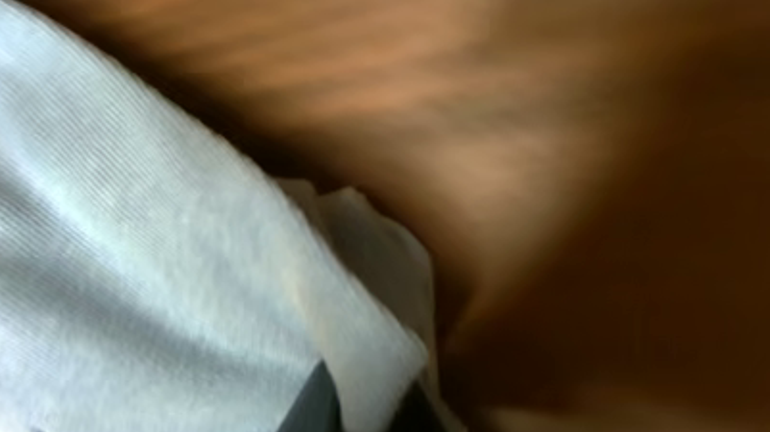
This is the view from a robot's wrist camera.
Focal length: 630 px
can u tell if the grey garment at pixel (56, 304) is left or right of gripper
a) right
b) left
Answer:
b
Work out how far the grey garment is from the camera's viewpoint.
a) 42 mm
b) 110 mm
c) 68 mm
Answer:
b
